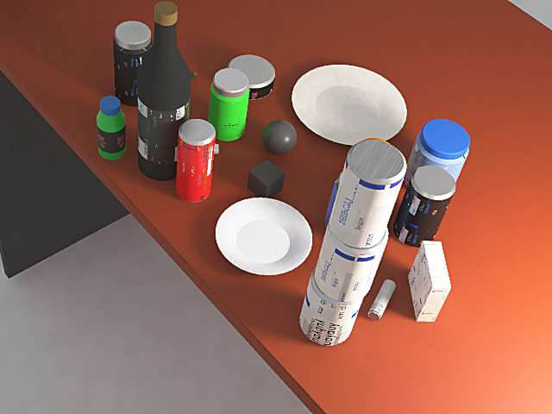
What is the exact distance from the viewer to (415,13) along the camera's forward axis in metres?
1.660

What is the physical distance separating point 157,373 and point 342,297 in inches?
41.78

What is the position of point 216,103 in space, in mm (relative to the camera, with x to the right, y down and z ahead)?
(-94, -163, 1312)

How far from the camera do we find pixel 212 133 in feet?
3.921

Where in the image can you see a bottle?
(111, 128)

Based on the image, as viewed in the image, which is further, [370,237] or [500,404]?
[500,404]

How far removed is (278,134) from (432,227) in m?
0.284

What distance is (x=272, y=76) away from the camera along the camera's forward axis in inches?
56.58

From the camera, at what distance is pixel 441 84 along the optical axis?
1.530 meters

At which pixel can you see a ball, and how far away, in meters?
(279, 137), 1.326 meters

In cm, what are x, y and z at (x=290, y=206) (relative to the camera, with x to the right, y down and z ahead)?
(2.2, -0.1, 127.6)

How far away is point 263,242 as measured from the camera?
124.5cm

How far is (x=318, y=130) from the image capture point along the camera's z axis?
139.6cm

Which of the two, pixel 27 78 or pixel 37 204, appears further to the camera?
pixel 37 204

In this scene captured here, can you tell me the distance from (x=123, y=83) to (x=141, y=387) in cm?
88.8

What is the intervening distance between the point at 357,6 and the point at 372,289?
2.209ft

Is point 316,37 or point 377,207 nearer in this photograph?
point 377,207

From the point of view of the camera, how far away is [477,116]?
4.878 feet

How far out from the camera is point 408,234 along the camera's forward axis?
1.257 metres
